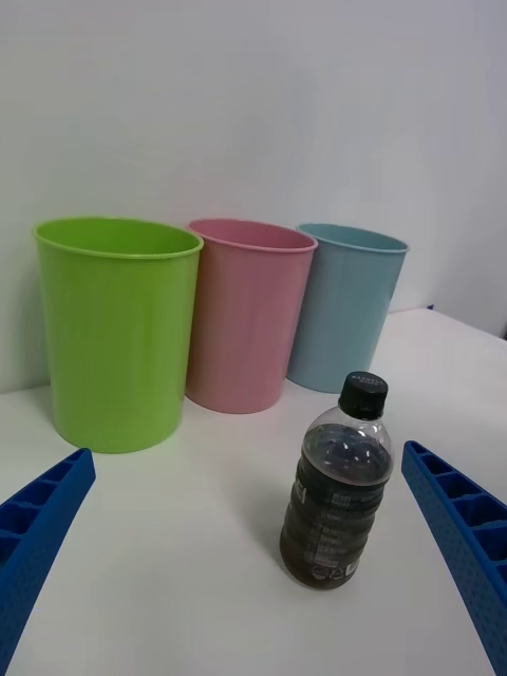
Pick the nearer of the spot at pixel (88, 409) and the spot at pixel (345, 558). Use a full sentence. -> Of the spot at pixel (88, 409) and the spot at pixel (345, 558), the one in front from the camera's view is the spot at pixel (345, 558).
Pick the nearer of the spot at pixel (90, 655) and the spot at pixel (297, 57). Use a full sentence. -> Of the spot at pixel (90, 655) and the spot at pixel (297, 57), the one in front from the camera's view is the spot at pixel (90, 655).
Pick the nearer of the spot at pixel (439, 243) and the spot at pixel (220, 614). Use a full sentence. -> Of the spot at pixel (439, 243) and the spot at pixel (220, 614), the one in front from the camera's view is the spot at pixel (220, 614).
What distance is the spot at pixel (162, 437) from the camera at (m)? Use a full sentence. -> The distance from the camera to the spot at pixel (162, 437) is 0.469 m.
